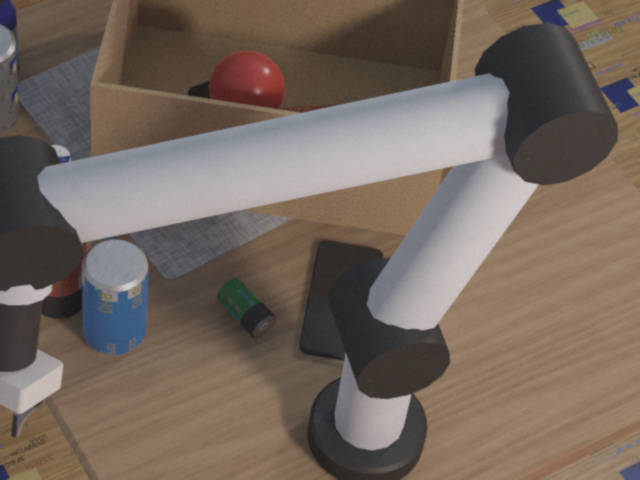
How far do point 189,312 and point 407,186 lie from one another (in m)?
0.272

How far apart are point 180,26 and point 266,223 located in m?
0.303

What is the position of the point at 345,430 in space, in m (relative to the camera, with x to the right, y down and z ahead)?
(0.025, 0.190, 1.864)

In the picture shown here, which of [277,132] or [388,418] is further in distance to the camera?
[388,418]

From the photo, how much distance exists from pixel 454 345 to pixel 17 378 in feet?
1.791

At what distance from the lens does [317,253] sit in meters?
2.052

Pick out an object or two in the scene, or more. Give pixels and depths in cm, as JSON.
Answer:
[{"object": "battery", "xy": [246, 307], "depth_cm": 197.0}]

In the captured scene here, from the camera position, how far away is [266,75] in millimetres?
2025

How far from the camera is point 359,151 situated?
1.537m

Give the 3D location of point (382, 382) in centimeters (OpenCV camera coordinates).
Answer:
(5.8, 13.3, 174.2)

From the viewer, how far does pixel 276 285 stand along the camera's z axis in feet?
6.660

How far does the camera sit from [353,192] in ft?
6.689

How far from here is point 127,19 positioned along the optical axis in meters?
2.135

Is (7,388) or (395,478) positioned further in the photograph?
(395,478)

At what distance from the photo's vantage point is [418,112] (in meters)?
1.533

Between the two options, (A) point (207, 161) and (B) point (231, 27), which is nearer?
(A) point (207, 161)

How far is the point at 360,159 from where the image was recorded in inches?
60.58

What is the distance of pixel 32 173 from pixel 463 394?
0.598 m
